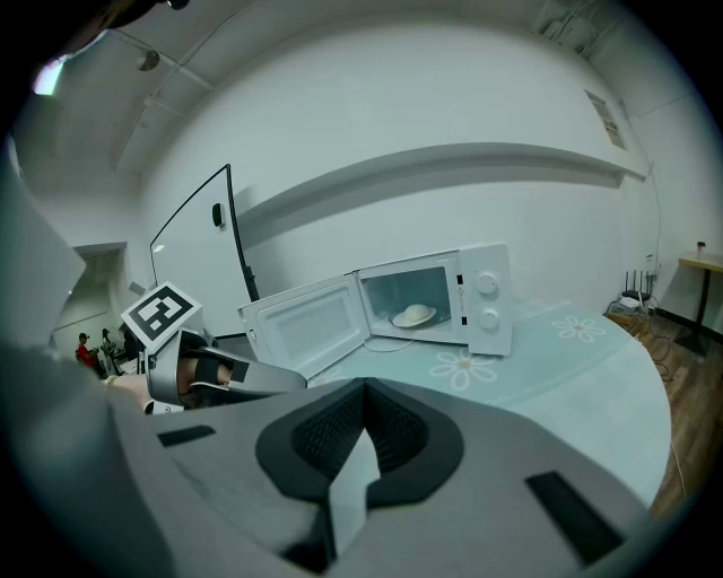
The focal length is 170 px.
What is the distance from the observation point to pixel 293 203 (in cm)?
91.5

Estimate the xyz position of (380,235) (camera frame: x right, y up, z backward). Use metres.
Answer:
(0.088, 0.293, -0.879)

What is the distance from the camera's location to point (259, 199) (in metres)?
0.779

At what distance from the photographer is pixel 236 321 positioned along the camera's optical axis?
0.770 meters

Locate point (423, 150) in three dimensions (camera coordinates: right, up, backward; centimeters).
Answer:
(27.7, 65.4, -64.2)

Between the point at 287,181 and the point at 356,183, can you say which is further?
the point at 356,183

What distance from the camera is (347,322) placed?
0.554m

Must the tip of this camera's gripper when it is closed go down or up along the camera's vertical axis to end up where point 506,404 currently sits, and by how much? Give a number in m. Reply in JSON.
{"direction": "down", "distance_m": 0.145}

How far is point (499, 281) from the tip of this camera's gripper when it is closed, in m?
0.331

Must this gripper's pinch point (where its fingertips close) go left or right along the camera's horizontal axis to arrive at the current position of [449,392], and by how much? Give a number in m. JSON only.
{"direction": "right", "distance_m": 0.177}

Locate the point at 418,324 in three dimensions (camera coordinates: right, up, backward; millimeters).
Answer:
(173, -108, -519)

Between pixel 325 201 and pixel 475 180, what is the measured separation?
2.756 ft

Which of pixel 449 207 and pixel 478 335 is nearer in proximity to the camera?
pixel 478 335

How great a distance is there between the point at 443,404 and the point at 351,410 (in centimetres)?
4.8

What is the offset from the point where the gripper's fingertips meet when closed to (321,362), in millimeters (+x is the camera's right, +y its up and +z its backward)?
(-116, -160, -362)

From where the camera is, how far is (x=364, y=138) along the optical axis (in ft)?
2.128

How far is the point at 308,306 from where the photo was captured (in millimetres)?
459

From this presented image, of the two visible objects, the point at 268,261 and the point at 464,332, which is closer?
the point at 464,332

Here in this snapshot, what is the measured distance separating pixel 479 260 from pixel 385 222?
64.7 cm

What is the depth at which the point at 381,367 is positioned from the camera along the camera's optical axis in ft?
1.432

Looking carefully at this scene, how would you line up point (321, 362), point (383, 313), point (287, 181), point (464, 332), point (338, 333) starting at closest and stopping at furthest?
point (464, 332), point (321, 362), point (338, 333), point (383, 313), point (287, 181)

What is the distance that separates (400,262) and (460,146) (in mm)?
730

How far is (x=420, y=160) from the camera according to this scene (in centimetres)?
73.8

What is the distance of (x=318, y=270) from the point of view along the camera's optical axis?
967 mm

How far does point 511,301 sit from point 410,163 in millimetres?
837

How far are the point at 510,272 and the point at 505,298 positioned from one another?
52 millimetres

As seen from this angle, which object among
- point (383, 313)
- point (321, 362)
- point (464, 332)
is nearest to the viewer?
point (464, 332)
